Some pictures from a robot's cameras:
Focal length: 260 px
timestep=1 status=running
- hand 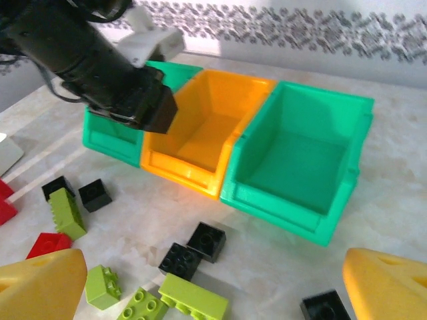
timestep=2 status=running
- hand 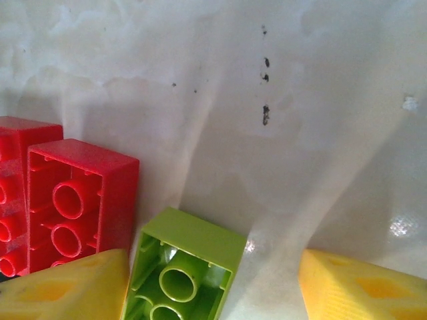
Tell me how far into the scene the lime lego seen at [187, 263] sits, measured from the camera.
89 mm
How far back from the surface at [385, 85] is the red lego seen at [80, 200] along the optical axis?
20 mm
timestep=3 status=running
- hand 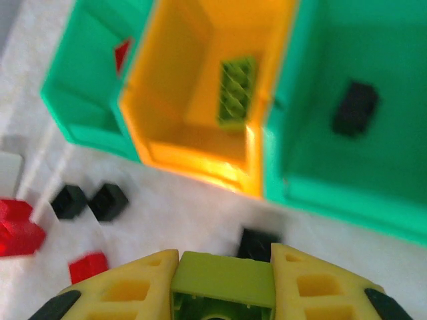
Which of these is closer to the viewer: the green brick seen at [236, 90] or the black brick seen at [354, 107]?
the black brick
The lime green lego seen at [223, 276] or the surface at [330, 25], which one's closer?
the lime green lego seen at [223, 276]
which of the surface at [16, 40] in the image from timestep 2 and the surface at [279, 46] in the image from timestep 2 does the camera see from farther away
the surface at [16, 40] in the image from timestep 2
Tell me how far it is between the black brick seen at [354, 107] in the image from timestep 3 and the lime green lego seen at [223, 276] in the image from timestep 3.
158 mm
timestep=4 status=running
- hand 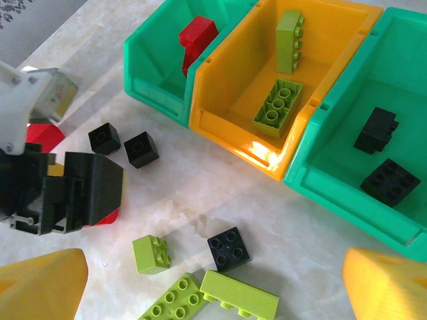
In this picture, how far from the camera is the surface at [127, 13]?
486 mm
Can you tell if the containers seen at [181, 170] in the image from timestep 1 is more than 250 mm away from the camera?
yep
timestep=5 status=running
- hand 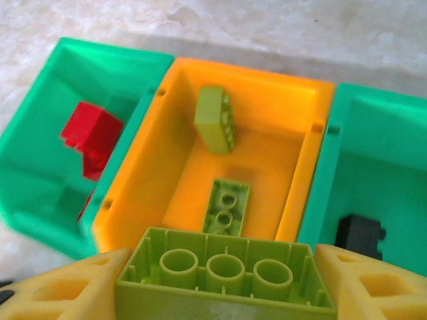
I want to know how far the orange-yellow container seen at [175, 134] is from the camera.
219 mm
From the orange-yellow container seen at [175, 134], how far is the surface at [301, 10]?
209 mm
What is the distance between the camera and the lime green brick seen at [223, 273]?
79 mm
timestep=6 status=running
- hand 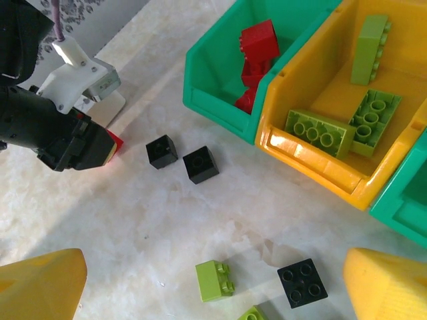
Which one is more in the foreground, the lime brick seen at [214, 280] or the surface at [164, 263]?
the lime brick seen at [214, 280]
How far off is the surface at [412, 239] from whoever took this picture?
197 mm
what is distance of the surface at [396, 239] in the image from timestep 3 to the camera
185 mm
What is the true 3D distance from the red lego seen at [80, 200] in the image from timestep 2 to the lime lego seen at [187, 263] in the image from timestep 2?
44 mm
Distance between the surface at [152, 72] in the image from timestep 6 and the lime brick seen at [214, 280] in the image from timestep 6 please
347 mm
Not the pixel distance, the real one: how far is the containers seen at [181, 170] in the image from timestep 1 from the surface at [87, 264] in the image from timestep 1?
153 mm
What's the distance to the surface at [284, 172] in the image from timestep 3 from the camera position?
180 mm
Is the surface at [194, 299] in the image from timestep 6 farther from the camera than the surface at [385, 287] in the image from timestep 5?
yep
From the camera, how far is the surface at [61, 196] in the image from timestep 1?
334 mm
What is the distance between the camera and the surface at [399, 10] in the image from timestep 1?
384 mm
